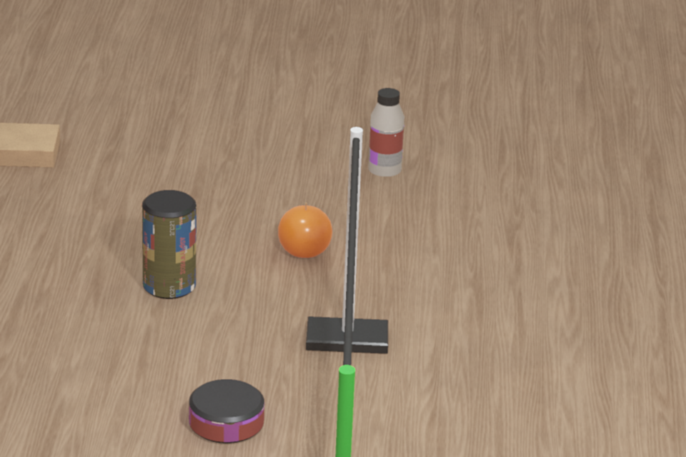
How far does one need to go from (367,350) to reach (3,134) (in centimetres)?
69.1

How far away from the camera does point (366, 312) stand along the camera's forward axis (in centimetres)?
276.5

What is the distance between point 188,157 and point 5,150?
24.9 centimetres

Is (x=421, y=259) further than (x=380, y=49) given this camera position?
No

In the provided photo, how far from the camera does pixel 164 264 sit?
2.75m

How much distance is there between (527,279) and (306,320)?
0.980 ft

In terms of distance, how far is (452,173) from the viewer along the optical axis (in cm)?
308.4

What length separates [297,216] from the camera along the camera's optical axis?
284.3cm

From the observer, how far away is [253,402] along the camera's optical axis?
2524mm

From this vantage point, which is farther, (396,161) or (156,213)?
(396,161)

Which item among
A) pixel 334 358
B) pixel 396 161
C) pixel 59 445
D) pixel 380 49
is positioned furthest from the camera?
pixel 380 49

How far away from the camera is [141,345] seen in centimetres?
268.2

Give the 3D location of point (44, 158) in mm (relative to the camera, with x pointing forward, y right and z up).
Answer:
(3050, -404, 94)

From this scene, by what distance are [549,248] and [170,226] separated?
51.7 centimetres

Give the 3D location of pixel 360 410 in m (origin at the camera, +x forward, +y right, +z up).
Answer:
(2.580, 0.020, -0.208)

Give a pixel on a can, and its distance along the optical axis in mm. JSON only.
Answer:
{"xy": [226, 410], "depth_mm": 2508}

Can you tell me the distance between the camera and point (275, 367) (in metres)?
2.65

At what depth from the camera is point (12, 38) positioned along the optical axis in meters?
3.41
